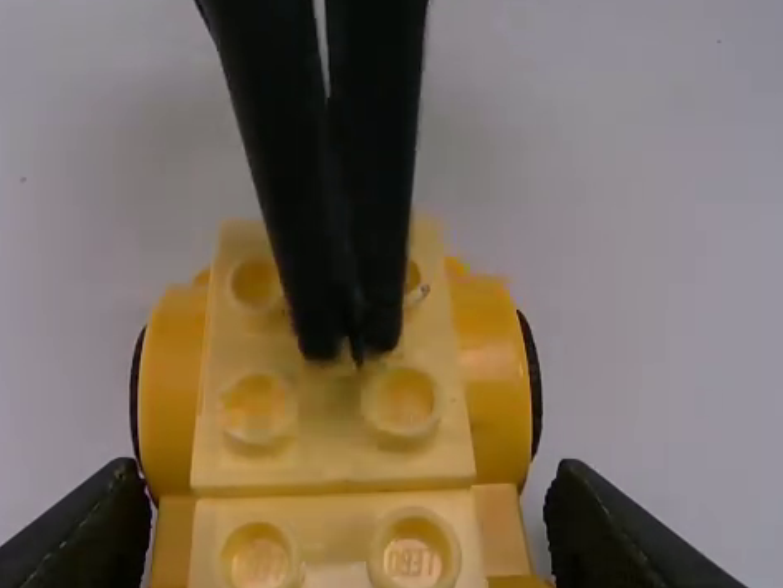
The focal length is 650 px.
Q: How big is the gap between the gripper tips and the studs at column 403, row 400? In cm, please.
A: 2.6 cm
